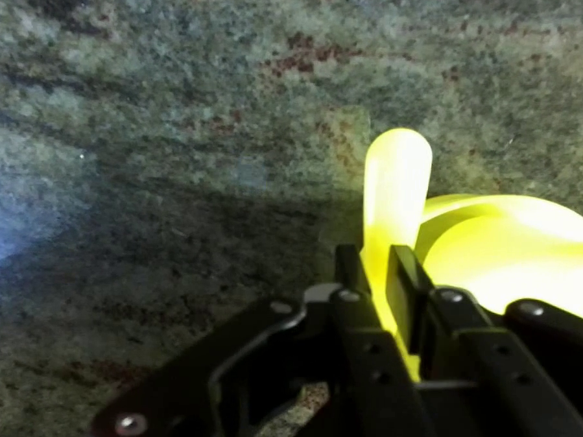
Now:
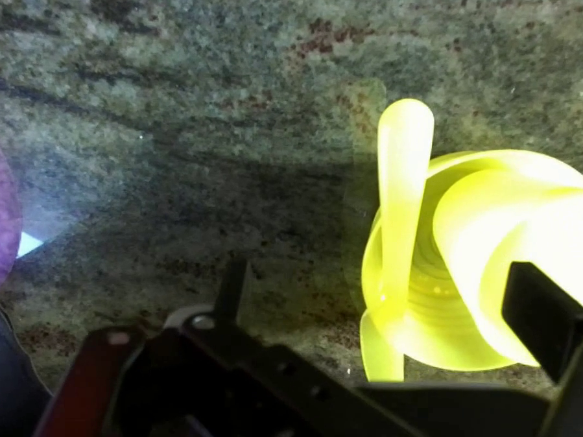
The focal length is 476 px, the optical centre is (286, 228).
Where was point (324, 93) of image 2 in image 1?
[301, 118]
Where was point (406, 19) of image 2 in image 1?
[398, 40]
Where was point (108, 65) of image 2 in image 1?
[45, 68]
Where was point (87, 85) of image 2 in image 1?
[19, 91]
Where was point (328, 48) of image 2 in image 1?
[308, 68]
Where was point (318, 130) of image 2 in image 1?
[293, 160]
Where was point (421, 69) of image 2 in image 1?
[413, 98]
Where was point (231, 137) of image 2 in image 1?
[191, 162]
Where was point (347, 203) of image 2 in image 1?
[322, 247]
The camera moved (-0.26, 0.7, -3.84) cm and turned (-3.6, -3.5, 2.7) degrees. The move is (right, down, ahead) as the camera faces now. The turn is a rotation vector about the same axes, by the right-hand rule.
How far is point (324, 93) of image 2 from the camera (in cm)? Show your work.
Match in image 1: (301, 118)
Lens distortion: small
Corrected for the turn = (301, 118) rotated by (3.6, 3.5, -2.7) degrees = (325, 84)
Parallax in y = 84 - 93 = -9 px, too small to triangulate
Depth by eye ≈ 24.5 cm
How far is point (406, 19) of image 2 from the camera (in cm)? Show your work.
Match in image 1: (398, 40)
Lens distortion: small
Corrected for the turn = (398, 40) rotated by (3.6, 3.5, -2.7) degrees = (423, -5)
Parallax in y = -5 - 19 = -24 px
Pixels from centre = -5 - 228 = -233 px
Depth = (focal length · move down - pixels from centre · move ahead) / parallax = (476 · 0.7 - (-233) · (-3.84)) / (-24) = (333.2 - 894.72) / (-24) = -561.52 / (-24) = 23.4 cm
